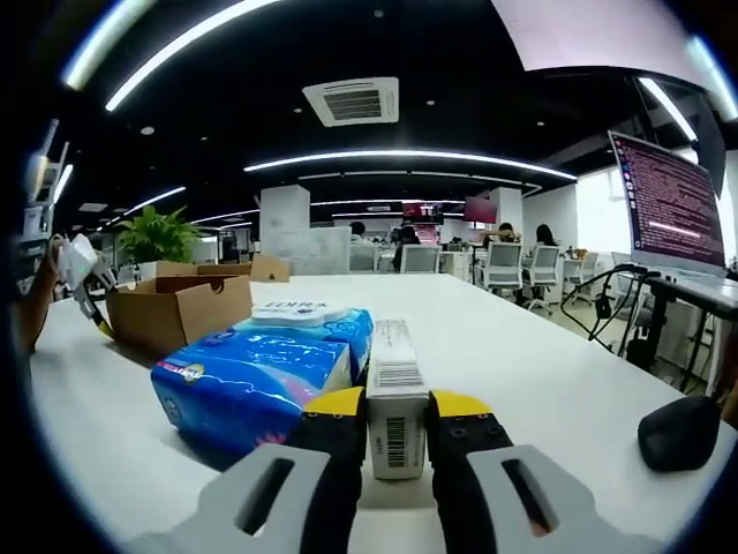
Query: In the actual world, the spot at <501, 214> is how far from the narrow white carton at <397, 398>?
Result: I'd say 562.6 centimeters.
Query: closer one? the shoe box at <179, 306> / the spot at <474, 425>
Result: The closer one is the spot at <474, 425>.
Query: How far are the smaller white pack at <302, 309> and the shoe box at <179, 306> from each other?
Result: Somewhere around 14.6 centimeters.
